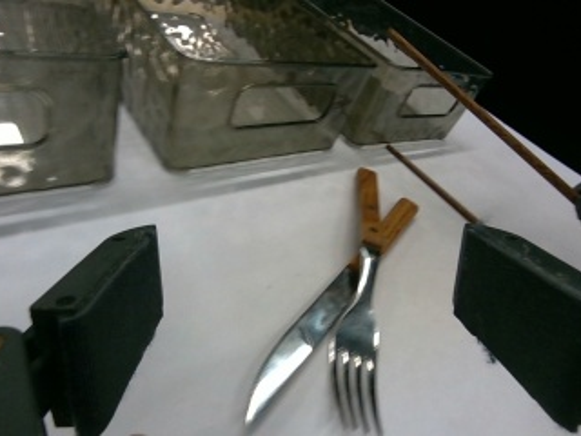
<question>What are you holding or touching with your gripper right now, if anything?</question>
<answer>My gripper is open and isn't holding anything.</answer>
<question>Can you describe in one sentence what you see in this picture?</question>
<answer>A knife and a fork with wooden handles lie crossed on a white surface between two dark gripper fingers, with translucent grey bins behind them.</answer>
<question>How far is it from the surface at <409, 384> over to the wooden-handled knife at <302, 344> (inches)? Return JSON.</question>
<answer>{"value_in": 2.3}</answer>
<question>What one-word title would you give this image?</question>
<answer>Cutlery</answer>
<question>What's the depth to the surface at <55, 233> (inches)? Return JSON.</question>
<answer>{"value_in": 7.4}</answer>
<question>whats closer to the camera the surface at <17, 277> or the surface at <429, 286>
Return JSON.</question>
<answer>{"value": "surface at <17, 277>"}</answer>
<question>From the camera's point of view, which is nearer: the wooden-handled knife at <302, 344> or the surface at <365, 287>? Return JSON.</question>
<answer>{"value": "wooden-handled knife at <302, 344>"}</answer>
